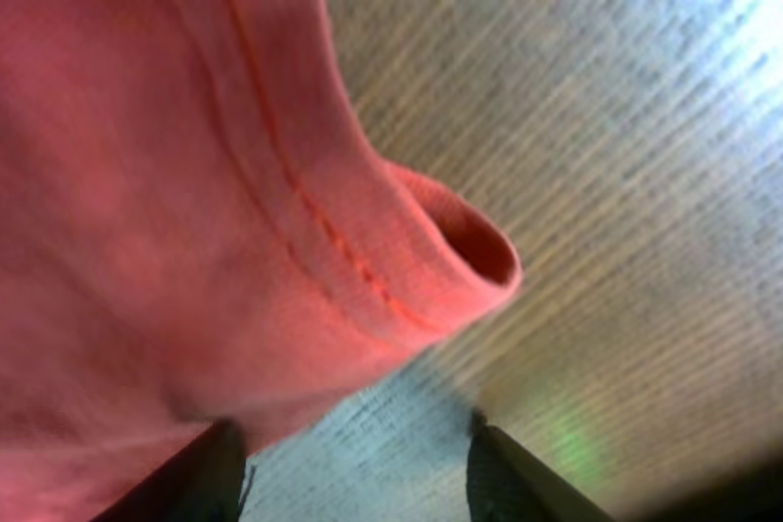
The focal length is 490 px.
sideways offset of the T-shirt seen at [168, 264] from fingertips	left: 2.8 cm
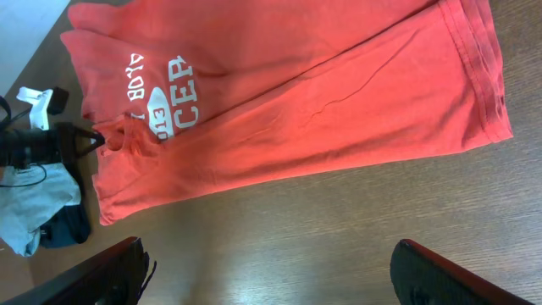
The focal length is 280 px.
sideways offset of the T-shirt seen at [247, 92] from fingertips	left: 3.0 cm
